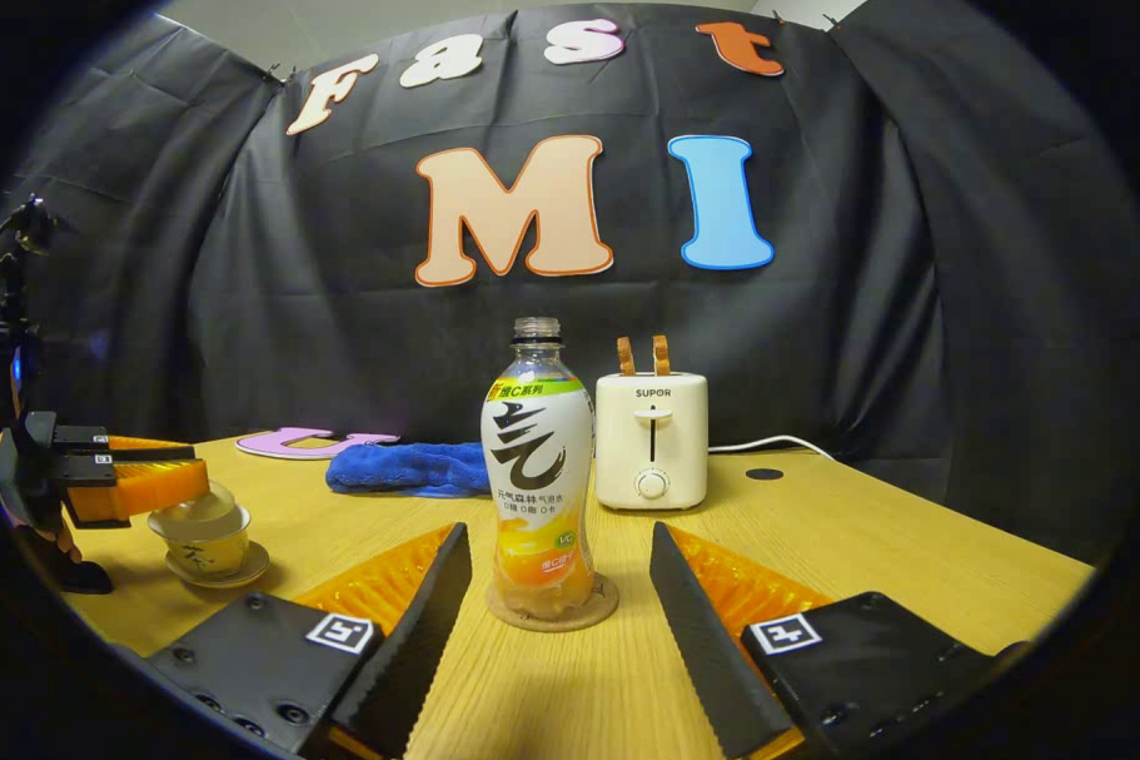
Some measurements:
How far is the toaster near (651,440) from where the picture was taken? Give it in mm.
About 420 millimeters from the camera.
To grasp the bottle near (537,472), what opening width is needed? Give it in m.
The bottle near (537,472): about 0.056 meters.
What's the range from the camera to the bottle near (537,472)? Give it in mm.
I'd say 199 millimeters.
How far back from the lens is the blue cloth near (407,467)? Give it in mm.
467 millimeters, roughly.
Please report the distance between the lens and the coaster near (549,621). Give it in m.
Approximately 0.215 meters.
